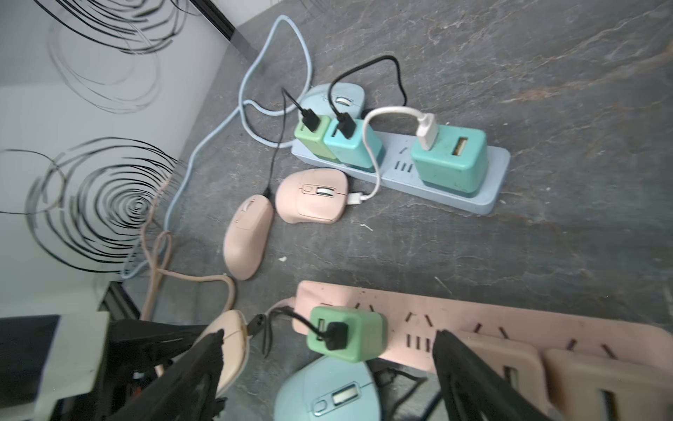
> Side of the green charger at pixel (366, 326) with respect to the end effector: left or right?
right
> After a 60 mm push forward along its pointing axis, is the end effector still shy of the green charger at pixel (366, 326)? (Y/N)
N
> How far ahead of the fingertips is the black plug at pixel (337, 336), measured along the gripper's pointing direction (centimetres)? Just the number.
2.9
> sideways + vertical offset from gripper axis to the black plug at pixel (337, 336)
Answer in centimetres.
0.4 to the right; 3.6 down
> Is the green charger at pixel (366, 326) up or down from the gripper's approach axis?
down
